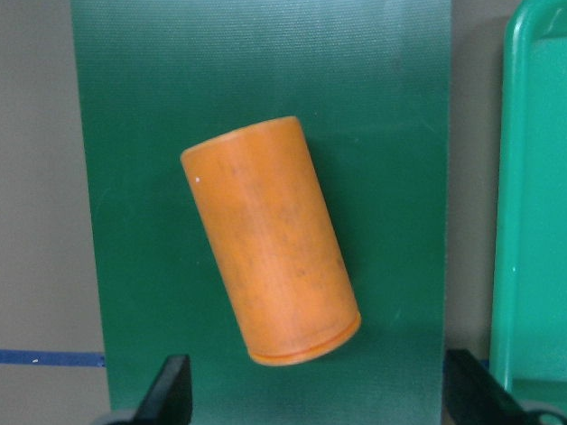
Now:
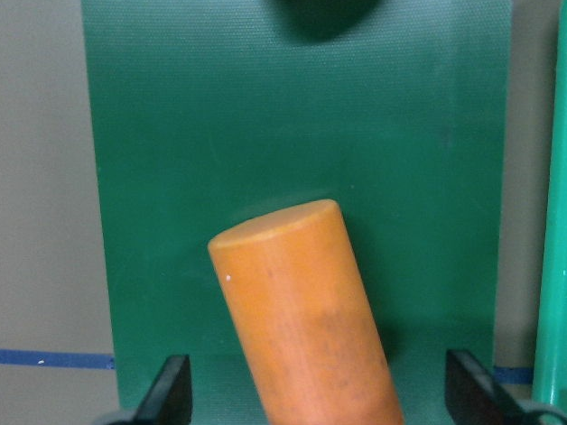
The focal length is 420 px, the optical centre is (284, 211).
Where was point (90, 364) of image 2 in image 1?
[83, 363]
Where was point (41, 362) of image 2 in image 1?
[35, 361]
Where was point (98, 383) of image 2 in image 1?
[90, 380]
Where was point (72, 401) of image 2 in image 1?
[66, 397]
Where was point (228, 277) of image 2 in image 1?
moved
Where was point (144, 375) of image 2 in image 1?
[132, 369]
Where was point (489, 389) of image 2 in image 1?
on the gripper
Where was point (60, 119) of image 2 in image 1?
[55, 134]
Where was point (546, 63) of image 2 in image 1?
[497, 85]
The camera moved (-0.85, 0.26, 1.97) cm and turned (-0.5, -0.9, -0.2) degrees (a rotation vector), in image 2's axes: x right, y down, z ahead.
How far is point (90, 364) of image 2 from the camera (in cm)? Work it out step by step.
In image 1: (83, 363)
Lens distortion: small
With the camera's turn undone = (83, 363) rotated by (0.5, 0.9, 0.2) degrees = (91, 357)
Disparity in y = 357 - 364 = -7 px, too small to triangulate
Estimated depth ~ 25.1 cm
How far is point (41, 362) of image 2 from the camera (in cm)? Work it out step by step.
In image 1: (35, 361)
Lens distortion: small
With the camera's turn undone = (35, 361) rotated by (0.5, 0.9, 0.2) degrees = (44, 355)
Disparity in y = 355 - 362 = -7 px, too small to triangulate
Estimated depth ~ 25.4 cm
